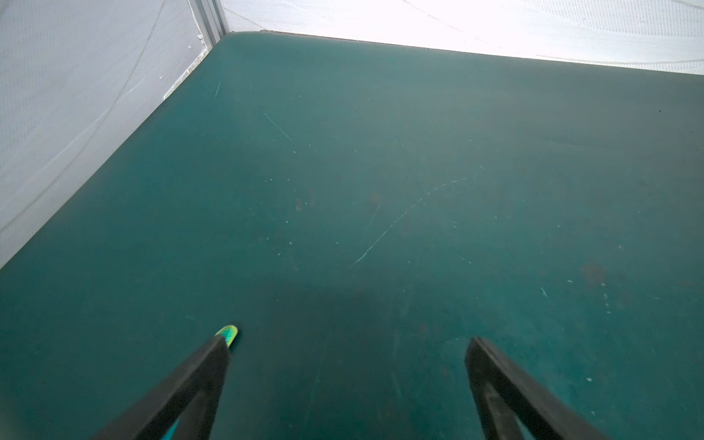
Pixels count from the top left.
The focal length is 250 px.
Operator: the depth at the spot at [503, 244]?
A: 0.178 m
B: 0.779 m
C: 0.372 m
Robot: A
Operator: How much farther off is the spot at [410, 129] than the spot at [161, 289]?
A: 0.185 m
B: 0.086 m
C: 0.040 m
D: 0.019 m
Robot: B
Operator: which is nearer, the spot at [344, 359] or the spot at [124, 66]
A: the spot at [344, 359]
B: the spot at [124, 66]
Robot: A
